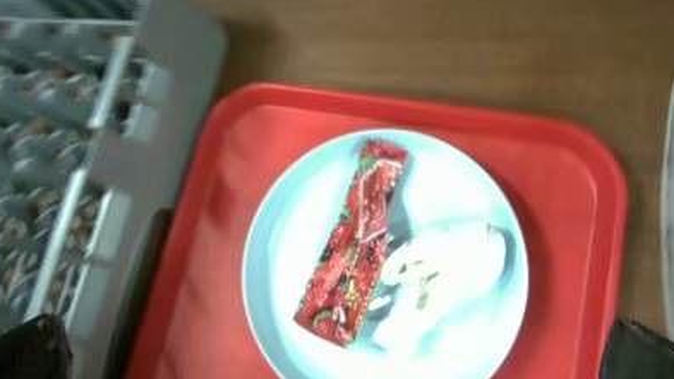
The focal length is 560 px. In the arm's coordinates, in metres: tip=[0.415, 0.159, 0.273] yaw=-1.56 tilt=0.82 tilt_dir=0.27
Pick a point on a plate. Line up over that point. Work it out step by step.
Plate: at (304, 330)
Going straight down, the gripper lands at: (448, 345)
Offset right in the picture ≈ -0.092 m
Offset up in the picture ≈ 0.008 m
Picture right, in the arm's axes = (cos(yaw), sin(yaw)) = (cos(-1.56), sin(-1.56)) = (0.011, -1.000)
Picture up, in the arm's axes = (-sin(yaw), cos(yaw)) = (1.000, 0.011)
Move = offset right × picture right + offset up × picture up = -0.092 × (0.011, -1.000) + 0.008 × (1.000, 0.011) = (0.007, 0.092) m
Goal = tip + move = (0.415, 0.159) + (0.007, 0.092) = (0.422, 0.251) m
Length of the move = √(0.007² + 0.092²) = 0.092 m
Already lined up (within 0.02 m)? 0.092 ≥ 0.02, so no
